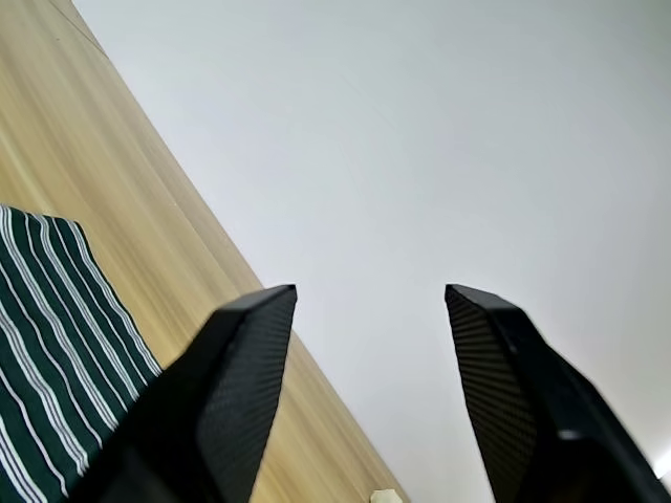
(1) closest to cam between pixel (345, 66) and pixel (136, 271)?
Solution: pixel (136, 271)
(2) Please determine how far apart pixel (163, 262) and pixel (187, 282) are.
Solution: 3.9 cm
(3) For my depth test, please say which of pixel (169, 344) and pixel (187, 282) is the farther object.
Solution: pixel (187, 282)
